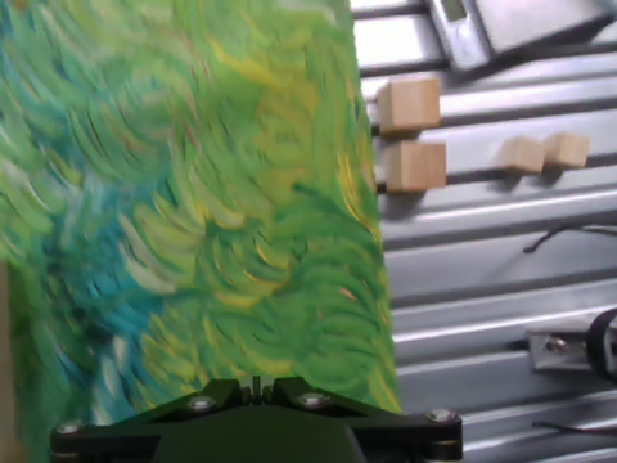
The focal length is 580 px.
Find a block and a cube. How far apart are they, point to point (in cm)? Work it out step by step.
Block: at (413, 160), depth ≈ 36.7 cm
Cube: at (567, 145), depth ≈ 38.9 cm
Gap across the image ≈ 10.9 cm
Depth gap = 38.9 - 36.7 = 2.2 cm
Distance = sqrt(gap across the image^2 + depth gap^2) = sqrt(10.9^2 + 2.2^2) = 11.1 cm
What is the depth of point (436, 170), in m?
0.368
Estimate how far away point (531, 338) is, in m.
0.397
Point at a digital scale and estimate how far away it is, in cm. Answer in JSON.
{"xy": [487, 27], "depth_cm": 38.3}
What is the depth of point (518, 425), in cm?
39.9
